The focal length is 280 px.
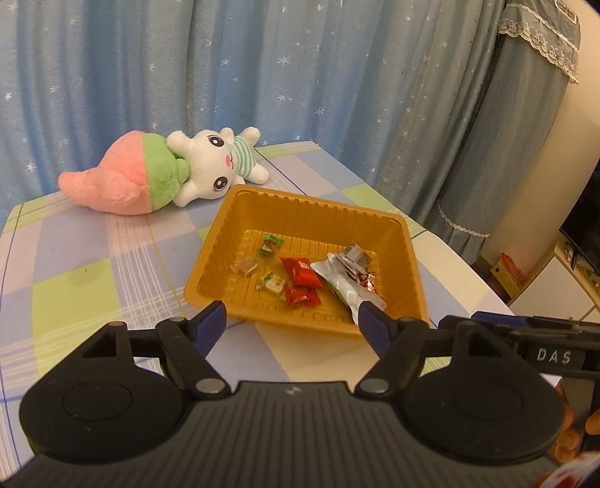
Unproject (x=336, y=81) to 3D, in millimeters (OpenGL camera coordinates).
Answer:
(137, 496, -781)

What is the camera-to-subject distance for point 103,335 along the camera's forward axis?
0.08m

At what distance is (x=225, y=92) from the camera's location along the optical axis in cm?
63.5

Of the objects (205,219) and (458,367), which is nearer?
(458,367)

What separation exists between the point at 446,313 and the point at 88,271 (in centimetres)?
54.8

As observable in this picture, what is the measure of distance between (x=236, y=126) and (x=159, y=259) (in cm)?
47.8

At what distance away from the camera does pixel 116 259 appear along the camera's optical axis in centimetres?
36.1

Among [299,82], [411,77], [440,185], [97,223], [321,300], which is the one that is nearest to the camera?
[321,300]

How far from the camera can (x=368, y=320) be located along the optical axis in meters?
0.13

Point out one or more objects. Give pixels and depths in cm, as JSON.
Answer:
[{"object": "orange plastic tray", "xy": [311, 210], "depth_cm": 42.1}, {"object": "blue star curtain", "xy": [263, 75], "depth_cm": 61.4}, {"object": "silver pouch", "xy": [343, 287], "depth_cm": 36.2}]

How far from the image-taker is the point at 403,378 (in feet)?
0.21

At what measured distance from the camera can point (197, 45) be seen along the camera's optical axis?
469 mm

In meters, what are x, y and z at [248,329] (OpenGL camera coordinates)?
(-0.055, -0.110, -0.327)

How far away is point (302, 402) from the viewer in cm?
5.5

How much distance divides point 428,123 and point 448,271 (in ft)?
3.11

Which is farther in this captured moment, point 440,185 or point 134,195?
point 440,185

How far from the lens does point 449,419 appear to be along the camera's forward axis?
44 millimetres

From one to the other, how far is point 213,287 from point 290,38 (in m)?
0.60
